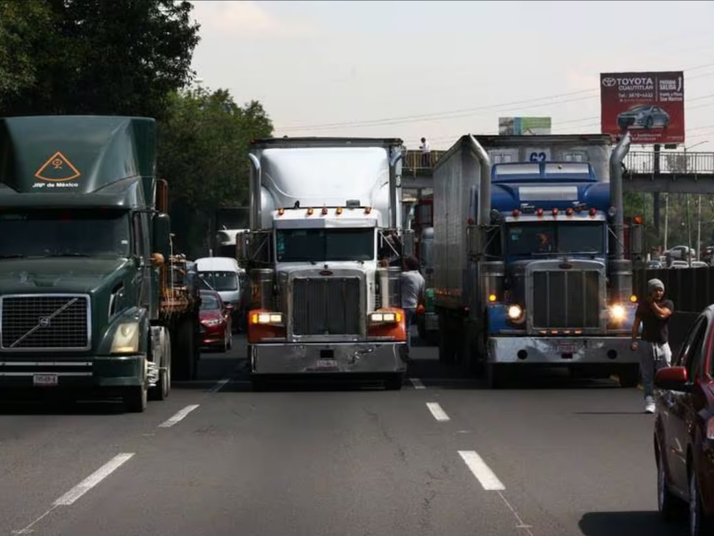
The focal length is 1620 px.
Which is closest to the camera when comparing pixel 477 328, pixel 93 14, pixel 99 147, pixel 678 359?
pixel 678 359

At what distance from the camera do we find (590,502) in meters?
12.4

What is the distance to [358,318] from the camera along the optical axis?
25.2m

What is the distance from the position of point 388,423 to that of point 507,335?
6.50 meters

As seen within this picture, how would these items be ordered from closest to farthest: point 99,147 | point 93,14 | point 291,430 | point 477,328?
point 291,430, point 99,147, point 477,328, point 93,14

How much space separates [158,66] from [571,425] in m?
31.4

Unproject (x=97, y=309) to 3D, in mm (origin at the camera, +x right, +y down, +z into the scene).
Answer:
(-3355, 536, 20896)

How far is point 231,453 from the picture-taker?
16.3m

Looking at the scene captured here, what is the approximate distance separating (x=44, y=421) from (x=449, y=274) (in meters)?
13.2

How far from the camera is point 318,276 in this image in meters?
25.2

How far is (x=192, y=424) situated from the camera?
19.7 m

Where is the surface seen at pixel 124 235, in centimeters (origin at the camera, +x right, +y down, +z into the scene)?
(-319, -44, 2221)

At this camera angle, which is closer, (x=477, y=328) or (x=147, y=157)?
(x=147, y=157)

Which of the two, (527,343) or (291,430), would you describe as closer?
(291,430)

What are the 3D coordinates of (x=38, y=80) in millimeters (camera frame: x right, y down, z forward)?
(-8937, -5242, 45336)

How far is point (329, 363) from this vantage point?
82.1ft

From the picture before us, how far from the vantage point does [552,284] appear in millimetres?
25885

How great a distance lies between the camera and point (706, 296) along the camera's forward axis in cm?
3397

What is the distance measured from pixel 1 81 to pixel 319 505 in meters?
29.2

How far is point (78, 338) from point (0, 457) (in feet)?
16.5

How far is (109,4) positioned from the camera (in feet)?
155

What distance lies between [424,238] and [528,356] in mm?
19683

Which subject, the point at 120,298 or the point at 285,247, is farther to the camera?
the point at 285,247
